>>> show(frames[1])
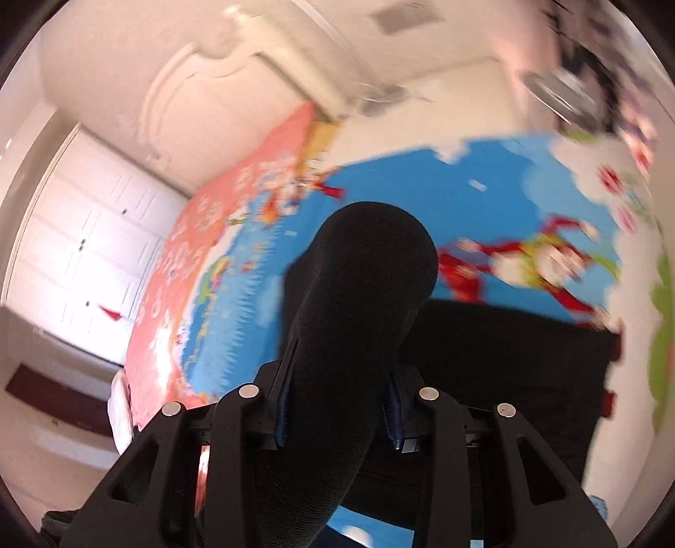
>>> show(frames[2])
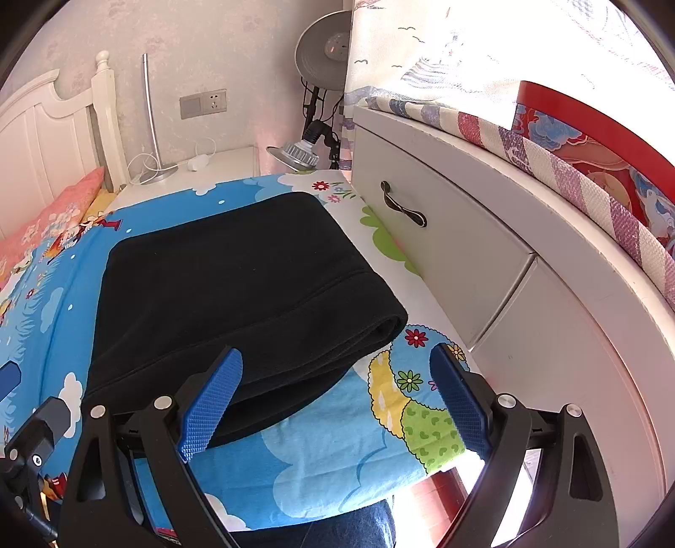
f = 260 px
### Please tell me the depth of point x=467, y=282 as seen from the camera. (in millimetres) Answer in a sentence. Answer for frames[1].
The depth of point x=467, y=282 is 266 mm.

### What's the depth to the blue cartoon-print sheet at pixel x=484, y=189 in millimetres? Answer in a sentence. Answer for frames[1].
Looking through the camera, the blue cartoon-print sheet at pixel x=484, y=189 is about 290 mm away.

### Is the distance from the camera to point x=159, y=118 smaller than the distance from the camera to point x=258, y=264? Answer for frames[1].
no

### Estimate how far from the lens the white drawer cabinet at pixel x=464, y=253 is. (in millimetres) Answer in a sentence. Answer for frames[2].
Relative to the camera, the white drawer cabinet at pixel x=464, y=253 sits at a depth of 244 mm.

